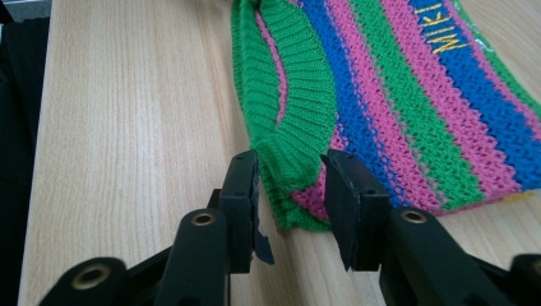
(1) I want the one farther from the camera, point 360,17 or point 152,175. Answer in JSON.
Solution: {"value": "point 360,17"}
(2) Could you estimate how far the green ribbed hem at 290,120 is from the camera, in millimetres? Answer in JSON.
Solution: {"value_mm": 113}
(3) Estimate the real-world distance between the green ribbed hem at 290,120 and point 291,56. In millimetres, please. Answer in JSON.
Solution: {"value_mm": 49}
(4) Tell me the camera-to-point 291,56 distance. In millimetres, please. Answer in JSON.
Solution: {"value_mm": 145}
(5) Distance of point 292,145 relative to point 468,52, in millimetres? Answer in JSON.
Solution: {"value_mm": 99}
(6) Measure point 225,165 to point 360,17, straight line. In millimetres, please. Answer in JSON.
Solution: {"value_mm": 109}
